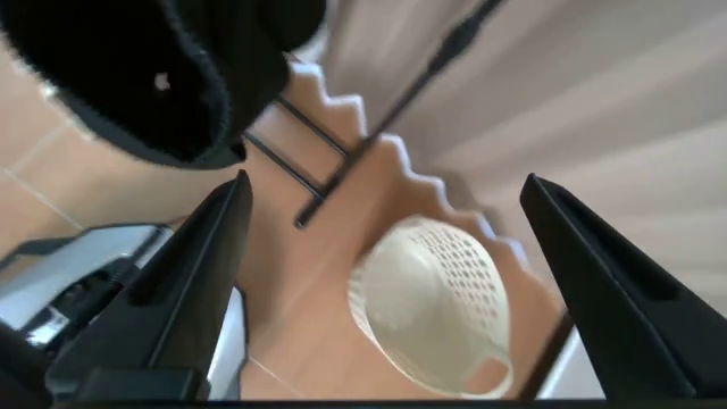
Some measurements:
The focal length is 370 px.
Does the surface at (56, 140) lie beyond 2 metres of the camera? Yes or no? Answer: no
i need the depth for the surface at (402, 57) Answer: 93 centimetres
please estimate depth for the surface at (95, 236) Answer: 80 centimetres
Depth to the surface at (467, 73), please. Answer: 85 centimetres
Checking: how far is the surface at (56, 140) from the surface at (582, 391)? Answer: 169 centimetres
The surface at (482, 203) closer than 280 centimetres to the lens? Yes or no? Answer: yes
